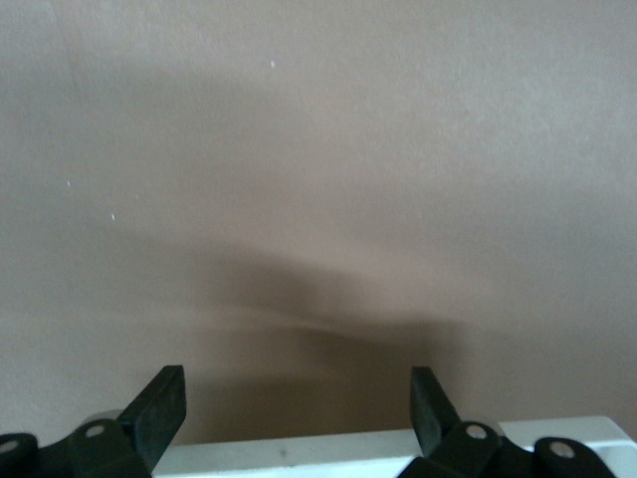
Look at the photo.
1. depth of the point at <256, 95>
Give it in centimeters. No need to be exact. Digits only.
17
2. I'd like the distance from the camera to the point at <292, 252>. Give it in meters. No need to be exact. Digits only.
0.20
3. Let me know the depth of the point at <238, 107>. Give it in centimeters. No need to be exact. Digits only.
18
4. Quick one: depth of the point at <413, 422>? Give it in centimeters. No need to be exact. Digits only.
15
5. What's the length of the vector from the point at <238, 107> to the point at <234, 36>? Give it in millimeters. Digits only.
29
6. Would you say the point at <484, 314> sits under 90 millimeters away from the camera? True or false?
false
